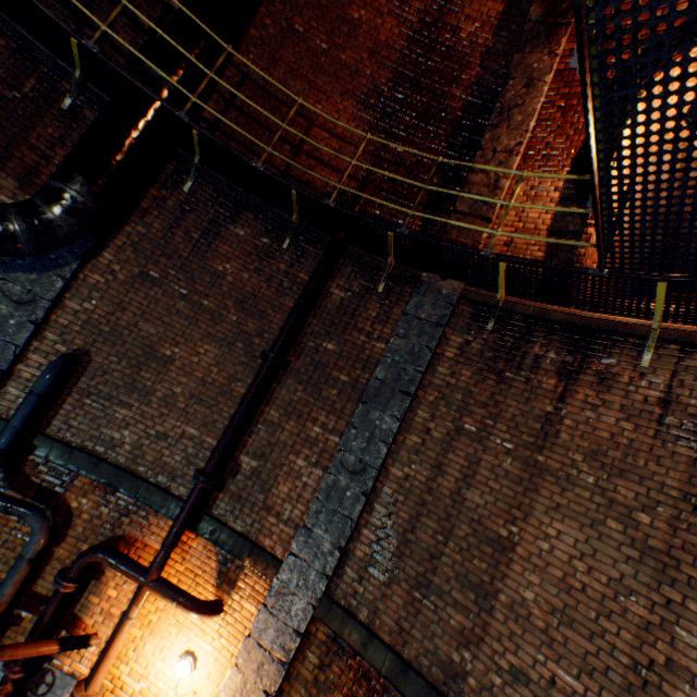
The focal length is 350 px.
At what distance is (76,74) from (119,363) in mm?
4155

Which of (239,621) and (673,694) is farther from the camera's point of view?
(239,621)

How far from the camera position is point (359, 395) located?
5516 millimetres

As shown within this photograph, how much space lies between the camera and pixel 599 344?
4547 millimetres

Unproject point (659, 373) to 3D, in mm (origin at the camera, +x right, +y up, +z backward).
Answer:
(3638, -287, -4078)

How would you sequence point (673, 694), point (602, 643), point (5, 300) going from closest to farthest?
point (673, 694), point (602, 643), point (5, 300)

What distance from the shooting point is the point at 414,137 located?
6254 millimetres

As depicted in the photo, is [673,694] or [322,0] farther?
[322,0]

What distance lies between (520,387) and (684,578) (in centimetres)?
237

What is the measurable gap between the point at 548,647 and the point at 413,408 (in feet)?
9.65

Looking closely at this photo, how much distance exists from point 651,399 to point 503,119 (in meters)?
4.72

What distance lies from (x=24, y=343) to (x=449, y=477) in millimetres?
6274

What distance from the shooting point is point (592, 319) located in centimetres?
462

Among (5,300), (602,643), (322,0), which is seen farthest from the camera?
(322,0)

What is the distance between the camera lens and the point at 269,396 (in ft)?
18.6

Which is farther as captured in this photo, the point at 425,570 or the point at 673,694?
the point at 425,570

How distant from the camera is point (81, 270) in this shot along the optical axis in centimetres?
538

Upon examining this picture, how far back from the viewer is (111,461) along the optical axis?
17.6ft

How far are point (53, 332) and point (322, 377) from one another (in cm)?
411

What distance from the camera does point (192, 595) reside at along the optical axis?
4.80 m

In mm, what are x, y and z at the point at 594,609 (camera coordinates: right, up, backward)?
(2494, -2649, -3539)

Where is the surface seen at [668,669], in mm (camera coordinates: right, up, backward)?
(2834, -2844, -3090)

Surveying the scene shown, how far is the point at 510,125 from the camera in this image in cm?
564
